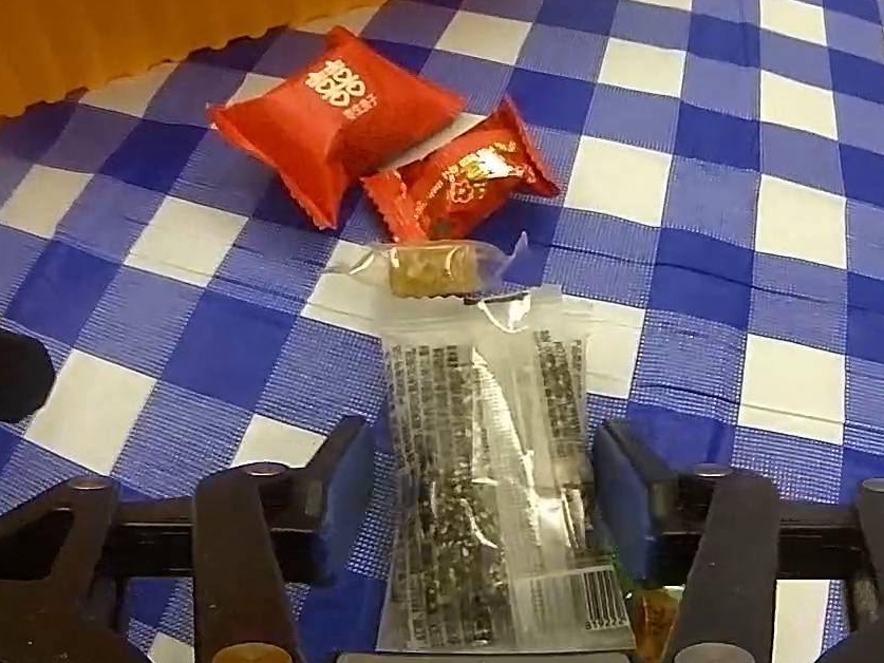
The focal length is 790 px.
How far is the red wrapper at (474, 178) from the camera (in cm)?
20.7
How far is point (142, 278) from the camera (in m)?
0.20
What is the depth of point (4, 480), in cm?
16.0
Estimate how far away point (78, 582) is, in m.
0.06
